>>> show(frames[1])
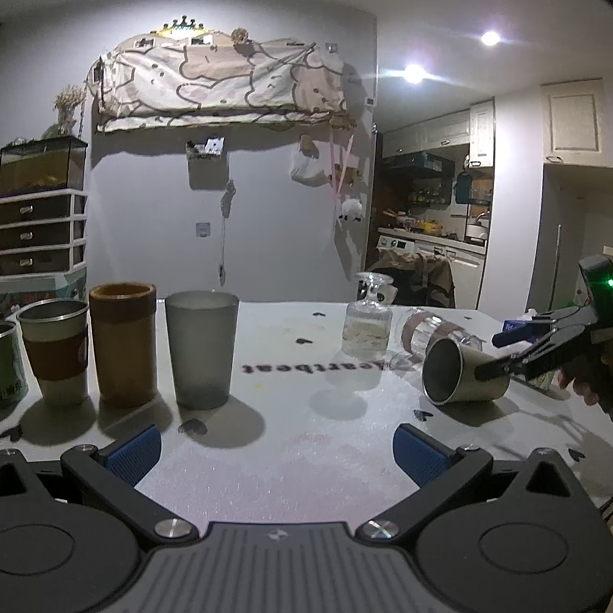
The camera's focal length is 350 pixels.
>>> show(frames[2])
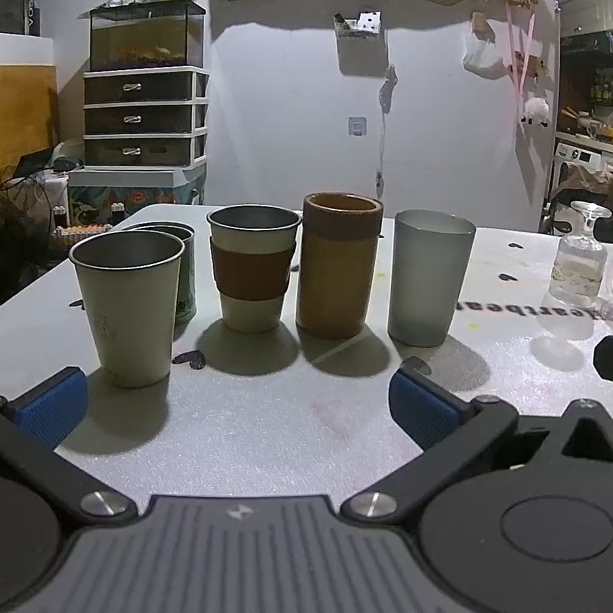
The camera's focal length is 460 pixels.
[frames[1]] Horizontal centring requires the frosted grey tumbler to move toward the right.
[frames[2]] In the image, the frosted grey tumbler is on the right.
